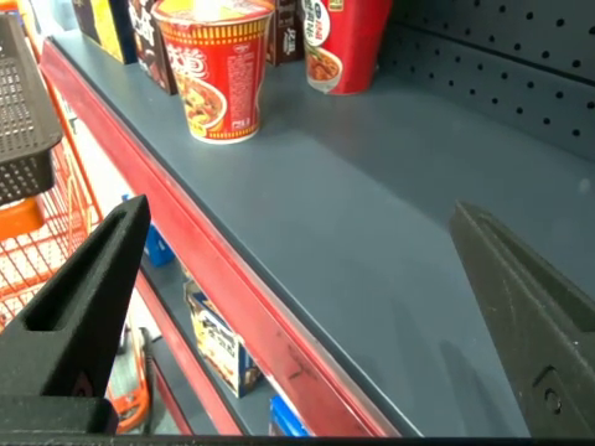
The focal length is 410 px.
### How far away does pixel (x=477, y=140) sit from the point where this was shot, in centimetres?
39.1

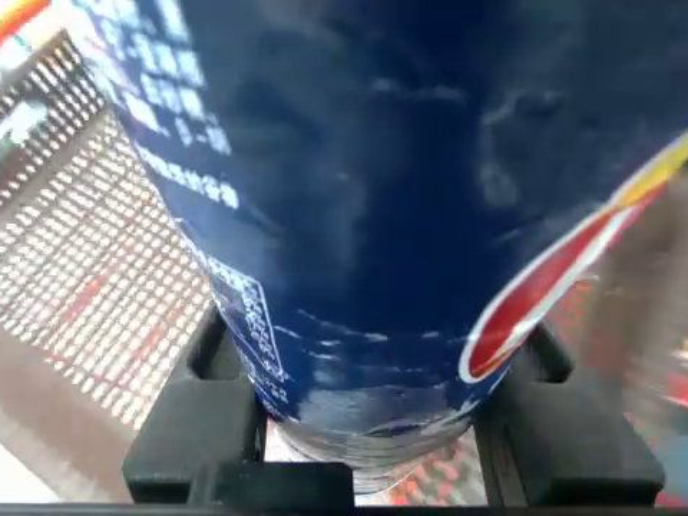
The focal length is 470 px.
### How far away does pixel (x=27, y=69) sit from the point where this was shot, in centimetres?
38.8

